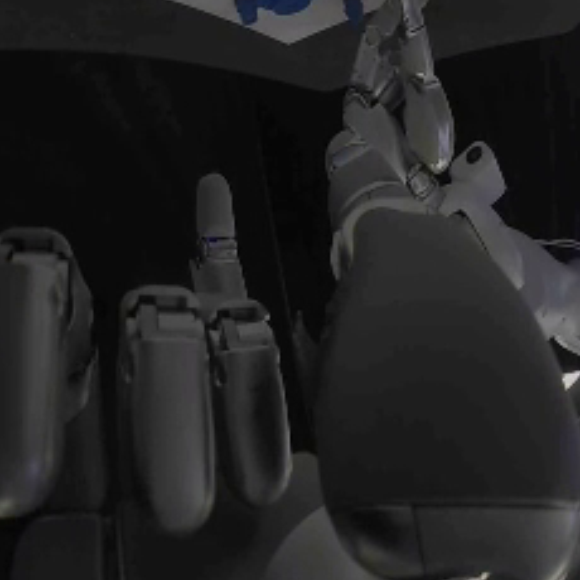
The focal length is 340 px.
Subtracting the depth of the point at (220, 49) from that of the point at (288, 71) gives 7.4 inches.
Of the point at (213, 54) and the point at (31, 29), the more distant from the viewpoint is the point at (213, 54).
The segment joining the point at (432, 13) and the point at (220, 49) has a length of 11.5 inches.
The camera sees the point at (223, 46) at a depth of 14.6 inches.
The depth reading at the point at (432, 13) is 15.0 inches.
